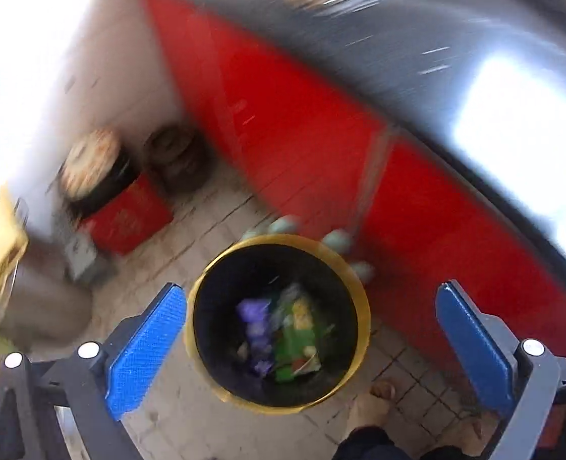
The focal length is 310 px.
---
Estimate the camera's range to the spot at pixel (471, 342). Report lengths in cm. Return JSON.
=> {"answer_cm": 8}
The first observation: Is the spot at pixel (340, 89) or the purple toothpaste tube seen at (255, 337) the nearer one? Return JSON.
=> {"answer": "spot at pixel (340, 89)"}
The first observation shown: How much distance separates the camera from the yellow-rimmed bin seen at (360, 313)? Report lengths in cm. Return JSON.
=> {"answer_cm": 40}
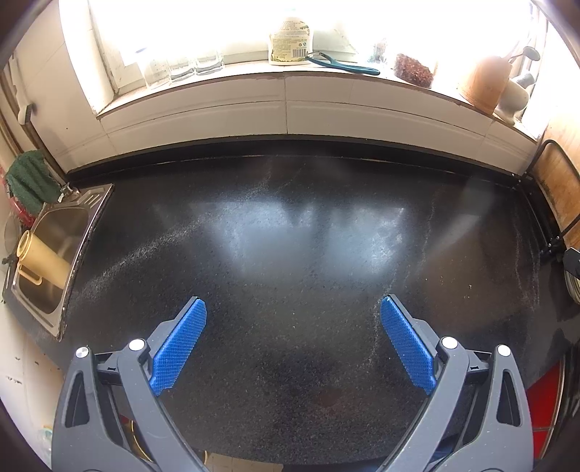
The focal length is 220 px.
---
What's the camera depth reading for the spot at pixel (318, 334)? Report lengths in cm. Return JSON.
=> {"answer_cm": 25}
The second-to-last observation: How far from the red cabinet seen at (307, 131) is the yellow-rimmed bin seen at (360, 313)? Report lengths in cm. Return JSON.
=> {"answer_cm": 26}
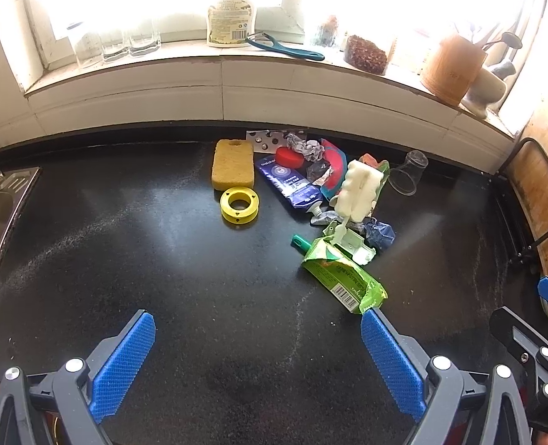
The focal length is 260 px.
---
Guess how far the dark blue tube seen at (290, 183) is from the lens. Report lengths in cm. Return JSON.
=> {"answer_cm": 39}
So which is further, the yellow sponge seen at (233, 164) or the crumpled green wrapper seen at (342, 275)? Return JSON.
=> {"answer": "yellow sponge"}
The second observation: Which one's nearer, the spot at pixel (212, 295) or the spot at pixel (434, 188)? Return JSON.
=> {"answer": "spot at pixel (212, 295)"}
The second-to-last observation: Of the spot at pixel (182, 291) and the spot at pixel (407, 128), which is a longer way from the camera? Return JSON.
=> {"answer": "spot at pixel (407, 128)"}
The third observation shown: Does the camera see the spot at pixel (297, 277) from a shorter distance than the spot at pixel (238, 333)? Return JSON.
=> {"answer": false}
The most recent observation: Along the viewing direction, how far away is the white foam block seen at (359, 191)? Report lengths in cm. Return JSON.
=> {"answer_cm": 33}
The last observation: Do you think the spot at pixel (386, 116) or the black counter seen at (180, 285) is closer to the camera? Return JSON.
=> {"answer": "black counter seen at (180, 285)"}
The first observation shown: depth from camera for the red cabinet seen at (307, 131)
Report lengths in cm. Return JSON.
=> {"answer_cm": 40}
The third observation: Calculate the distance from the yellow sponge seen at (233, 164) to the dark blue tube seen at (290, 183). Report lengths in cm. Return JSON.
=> {"answer_cm": 9}
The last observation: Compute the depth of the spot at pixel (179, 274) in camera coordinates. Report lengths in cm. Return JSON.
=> {"answer_cm": 31}
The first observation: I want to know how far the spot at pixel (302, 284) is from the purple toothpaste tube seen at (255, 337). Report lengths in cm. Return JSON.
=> {"answer_cm": 13}
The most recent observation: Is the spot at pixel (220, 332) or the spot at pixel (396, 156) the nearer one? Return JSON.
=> {"answer": "spot at pixel (220, 332)"}
